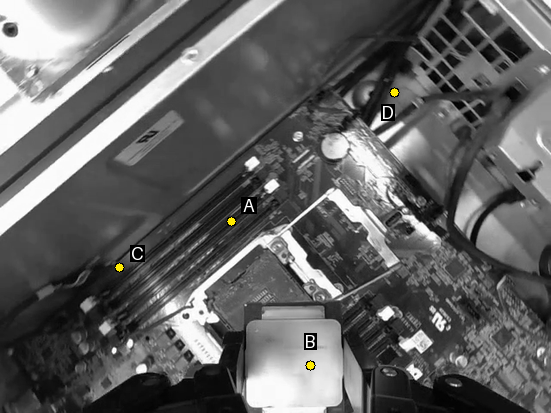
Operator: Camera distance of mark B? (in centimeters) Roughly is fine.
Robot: 15 cm
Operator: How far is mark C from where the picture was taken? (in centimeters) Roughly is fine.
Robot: 25 cm
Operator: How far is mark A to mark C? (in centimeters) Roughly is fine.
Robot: 9 cm
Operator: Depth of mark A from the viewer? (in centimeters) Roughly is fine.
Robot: 24 cm
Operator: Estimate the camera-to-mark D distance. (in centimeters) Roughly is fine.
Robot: 27 cm
